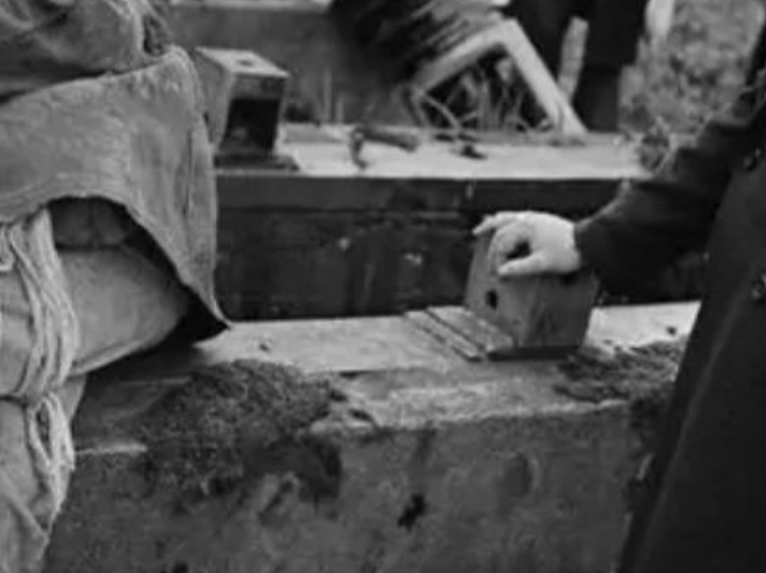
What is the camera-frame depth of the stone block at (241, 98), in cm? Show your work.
Edge pixels: (241, 50), (241, 161)
Actual size across the view ≈ 22.7 cm
Size in pixels = 161 - 50 = 111 px
Focal length ≈ 2040 px
Depth = focal length * actual size / size in pixels = 2040 * 22.7 / 111 = 417.2 cm
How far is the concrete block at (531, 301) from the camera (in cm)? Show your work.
Edge pixels: (465, 284), (588, 331)
Actual size across the view ≈ 21.1 cm
Size in pixels = sqrt((588 - 465)^2 + (331 - 284)^2) = 132 px
Depth = focal length * actual size / size in pixels = 2040 * 21.1 / 132 = 326.1 cm
